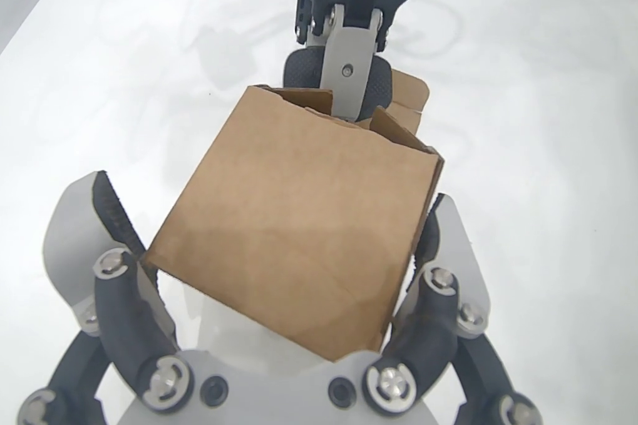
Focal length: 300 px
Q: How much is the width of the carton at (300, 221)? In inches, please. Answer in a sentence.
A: The carton at (300, 221) is approximately 3.2 inches in width.
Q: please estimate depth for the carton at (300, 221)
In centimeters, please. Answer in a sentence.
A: The distance from the camera to the carton at (300, 221) is 10.1 centimeters.
